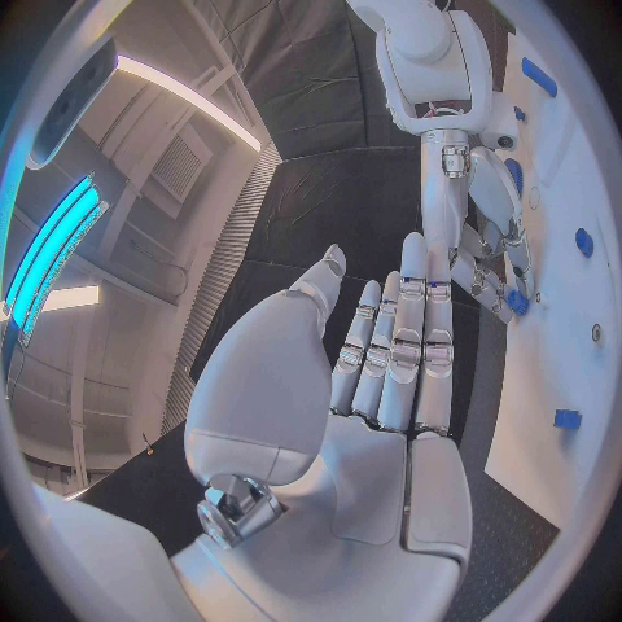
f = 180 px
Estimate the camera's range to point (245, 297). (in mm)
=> 1001 mm or so.
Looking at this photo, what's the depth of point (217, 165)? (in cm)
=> Maybe 158.9 cm.
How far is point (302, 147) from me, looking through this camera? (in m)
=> About 1.121 m from the camera.
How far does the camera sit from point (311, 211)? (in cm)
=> Its depth is about 96.8 cm.
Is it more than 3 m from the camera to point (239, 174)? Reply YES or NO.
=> NO.
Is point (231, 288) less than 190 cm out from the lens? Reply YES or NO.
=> YES.
